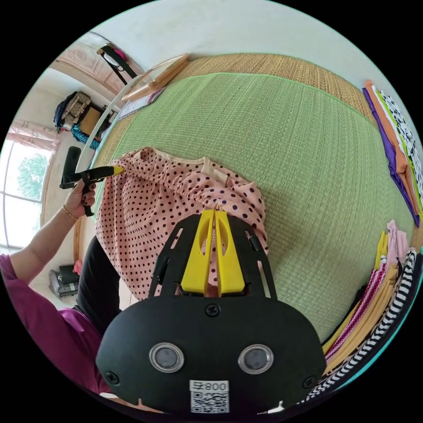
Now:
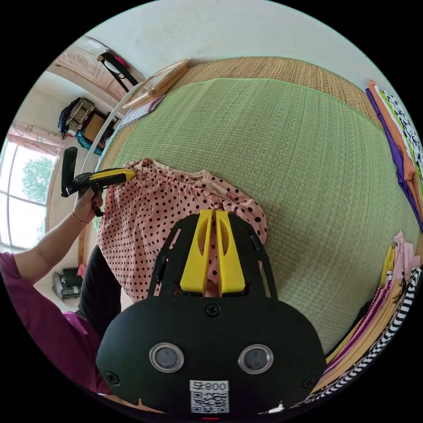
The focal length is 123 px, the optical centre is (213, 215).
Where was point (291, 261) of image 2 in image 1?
[288, 240]
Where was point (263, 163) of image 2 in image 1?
[261, 150]
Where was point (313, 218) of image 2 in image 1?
[307, 201]
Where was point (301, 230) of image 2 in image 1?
[296, 211]
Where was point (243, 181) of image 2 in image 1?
[243, 167]
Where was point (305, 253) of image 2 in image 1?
[301, 232]
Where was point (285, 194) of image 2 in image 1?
[282, 178]
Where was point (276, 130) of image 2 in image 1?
[273, 122]
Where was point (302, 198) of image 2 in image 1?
[297, 183]
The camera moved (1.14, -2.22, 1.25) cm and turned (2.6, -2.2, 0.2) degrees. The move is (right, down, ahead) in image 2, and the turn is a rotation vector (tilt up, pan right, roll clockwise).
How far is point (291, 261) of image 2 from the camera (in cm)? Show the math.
Same point in image 1: (288, 240)
Lens distortion: too large to triangulate
Depth by eye: about 16.1 cm
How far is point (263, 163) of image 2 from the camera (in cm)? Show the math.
Same point in image 1: (261, 150)
Lens distortion: too large to triangulate
Depth by eye: about 20.1 cm
